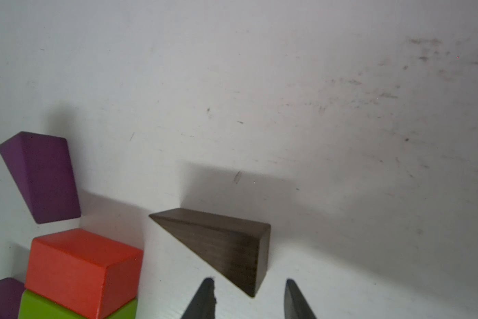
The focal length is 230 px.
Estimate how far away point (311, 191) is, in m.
0.125
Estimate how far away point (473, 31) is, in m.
0.109
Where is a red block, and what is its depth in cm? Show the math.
Position in the image: (84, 269)
Edge pixels: (30, 255), (137, 292)
Size in pixels = √((137 − 30)² + (292 − 255)²) = 113 px
Real size ≈ 6.6 cm
Depth = focal length × real size ÷ size in pixels = 230 × 6.6 ÷ 113 = 13.4 cm
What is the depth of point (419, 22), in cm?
11.6
